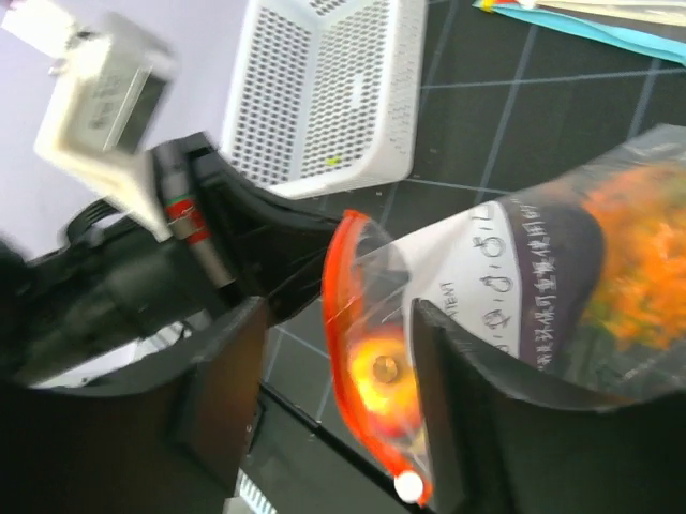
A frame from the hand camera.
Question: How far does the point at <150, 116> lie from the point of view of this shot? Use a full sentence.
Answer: Looking through the camera, the point at <150, 116> is about 15.1 cm away.

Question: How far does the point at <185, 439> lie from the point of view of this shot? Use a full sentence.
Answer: Looking through the camera, the point at <185, 439> is about 7.5 cm away.

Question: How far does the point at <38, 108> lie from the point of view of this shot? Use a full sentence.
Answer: Looking through the camera, the point at <38, 108> is about 62.1 cm away.

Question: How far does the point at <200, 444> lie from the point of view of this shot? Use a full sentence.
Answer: Looking through the camera, the point at <200, 444> is about 8.3 cm away.

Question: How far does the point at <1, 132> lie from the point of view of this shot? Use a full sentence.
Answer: Looking through the camera, the point at <1, 132> is about 60.0 cm away.

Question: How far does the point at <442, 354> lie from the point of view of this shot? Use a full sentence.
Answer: Looking through the camera, the point at <442, 354> is about 10.3 cm away.

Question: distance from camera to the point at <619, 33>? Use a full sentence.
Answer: The range from the camera to the point at <619, 33> is 33.6 cm.

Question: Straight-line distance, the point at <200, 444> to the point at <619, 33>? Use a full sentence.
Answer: From the point at <200, 444> to the point at <619, 33> it is 41.8 cm.

